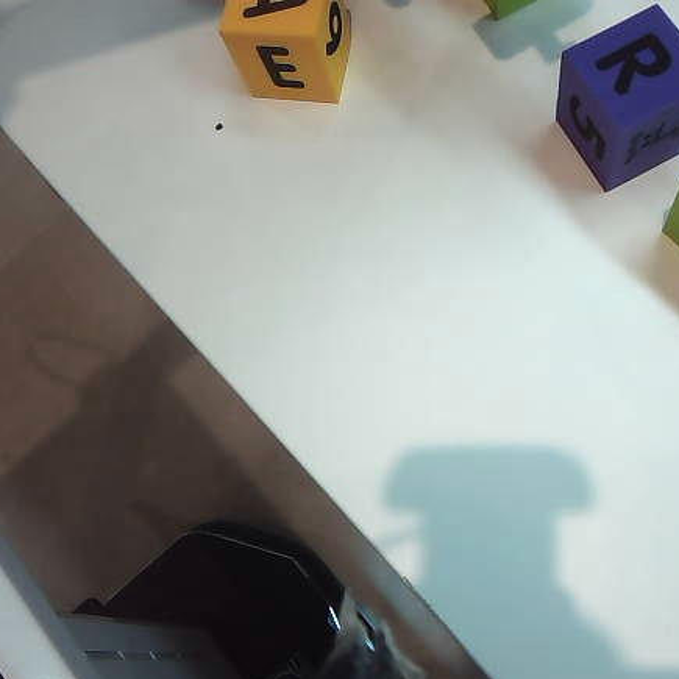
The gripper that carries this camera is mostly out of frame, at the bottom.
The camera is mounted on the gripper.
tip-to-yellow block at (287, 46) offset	left by 7 cm, up by 3 cm, forward by 33 cm
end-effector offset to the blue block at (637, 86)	right by 9 cm, up by 2 cm, forward by 28 cm
